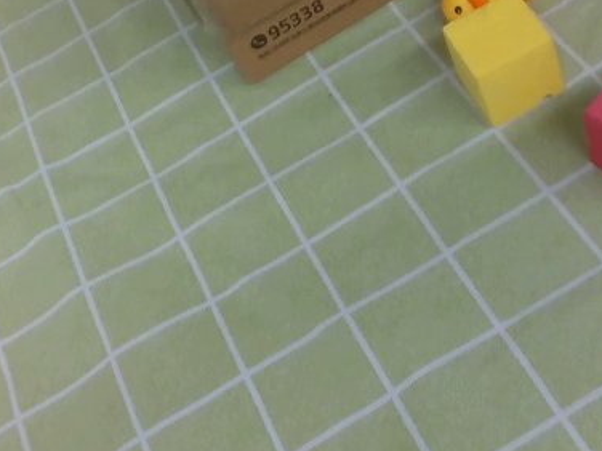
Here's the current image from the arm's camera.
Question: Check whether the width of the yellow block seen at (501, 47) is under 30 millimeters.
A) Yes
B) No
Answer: B

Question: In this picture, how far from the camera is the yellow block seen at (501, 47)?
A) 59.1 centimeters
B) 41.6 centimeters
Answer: B

